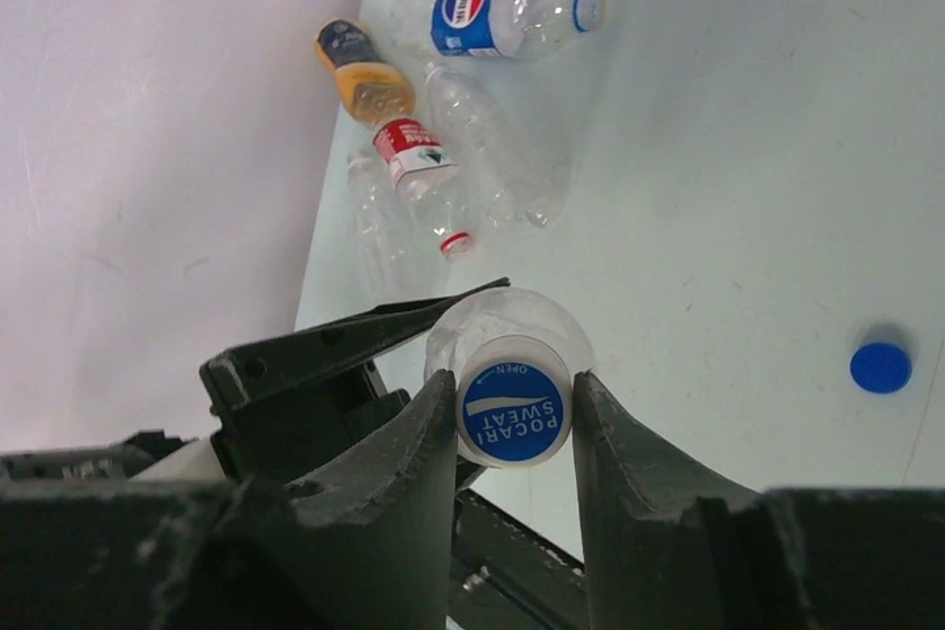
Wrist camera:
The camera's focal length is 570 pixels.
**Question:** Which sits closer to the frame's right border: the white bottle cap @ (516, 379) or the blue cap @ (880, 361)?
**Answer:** the blue cap

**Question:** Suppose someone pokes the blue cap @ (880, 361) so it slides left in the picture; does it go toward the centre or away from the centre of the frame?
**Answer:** toward the centre

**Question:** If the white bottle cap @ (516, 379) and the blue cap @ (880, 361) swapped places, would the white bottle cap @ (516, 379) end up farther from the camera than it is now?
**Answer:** yes

